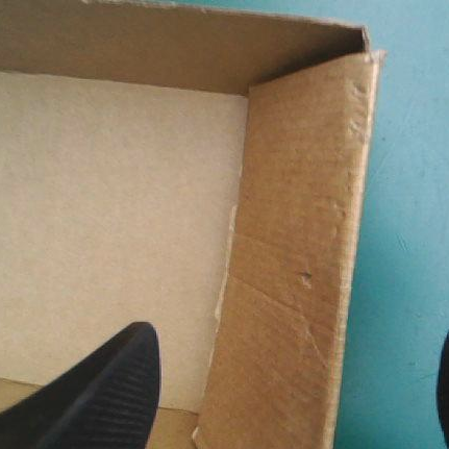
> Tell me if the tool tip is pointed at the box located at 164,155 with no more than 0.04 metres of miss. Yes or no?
No
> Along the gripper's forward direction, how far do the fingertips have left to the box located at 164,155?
About 17.7 centimetres
